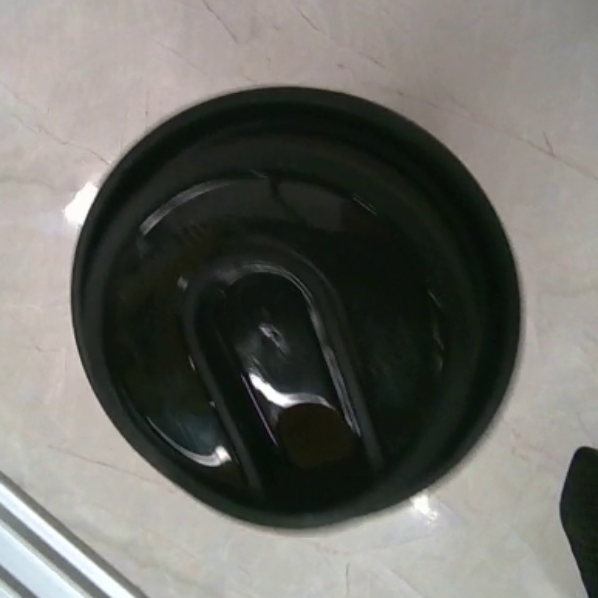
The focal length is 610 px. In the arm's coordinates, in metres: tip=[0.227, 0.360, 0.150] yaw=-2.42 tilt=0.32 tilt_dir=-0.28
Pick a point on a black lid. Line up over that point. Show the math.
Black lid: pixel (295, 303)
Going straight down, the gripper lands at: (281, 428)
Error right in the image ≈ 0.003 m
Error up in the image ≈ 0.024 m
Image right, in the arm's axes = (cos(yaw), sin(yaw)) = (cos(-2.42), sin(-2.42)) = (-0.751, -0.661)
Image up, in the arm's axes = (-sin(yaw), cos(yaw)) = (0.661, -0.751)
Move = error right · image right + error up · image up = 0.003 · (-0.751, -0.661) + 0.024 · (0.661, -0.751) = (0.014, -0.020) m
Target = tip + move = (0.227, 0.360) + (0.014, -0.020) = (0.241, 0.340) m
Distance to move = √(0.014² + (-0.020)²) = 0.024 m
Lined up already (within 0.02 m)? 0.024 ≥ 0.02, so no
